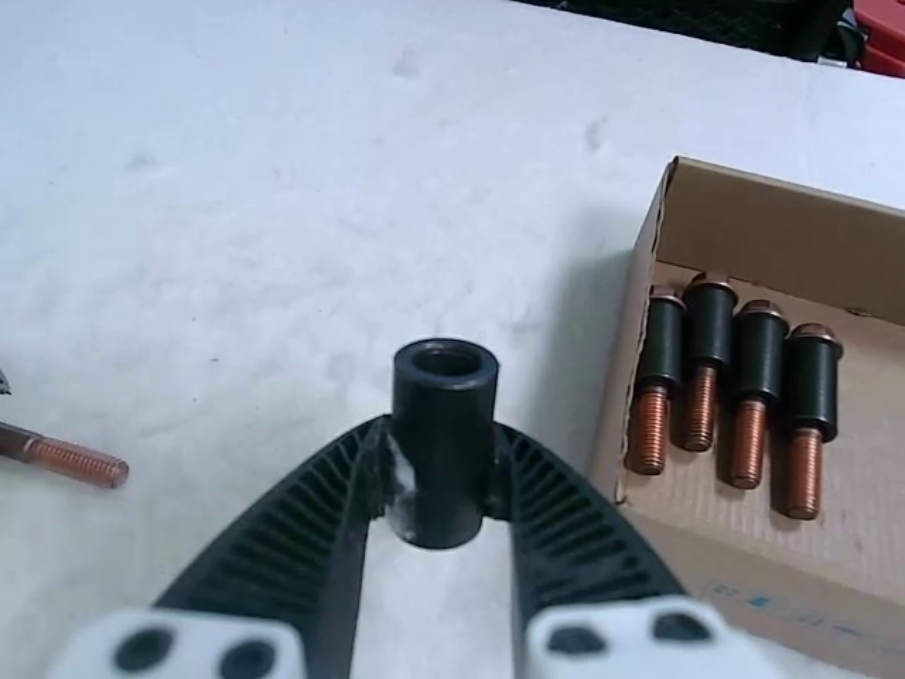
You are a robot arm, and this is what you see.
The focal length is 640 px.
Farther one, the box or the upright black sleeve? Return JSON. -> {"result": "box"}
Quick check: width of the upright black sleeve? (in cm) No need to be exact. Return JSON. -> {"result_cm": 2}
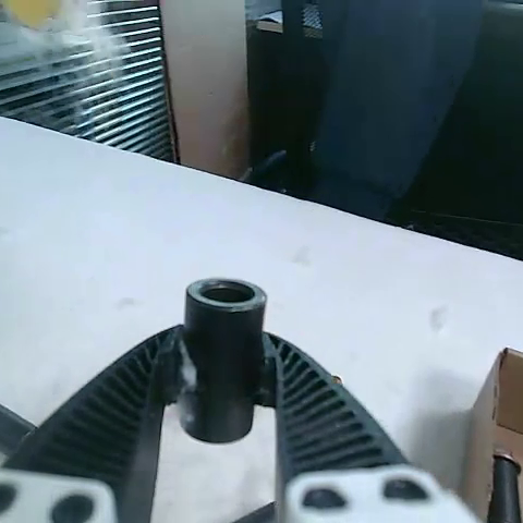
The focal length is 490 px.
Quick check: width of the black sleeve? (in cm) No need to be exact. Return JSON. -> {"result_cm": 2}
